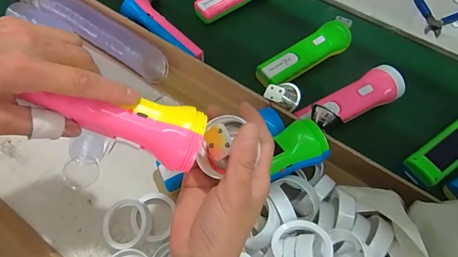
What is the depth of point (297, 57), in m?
0.496
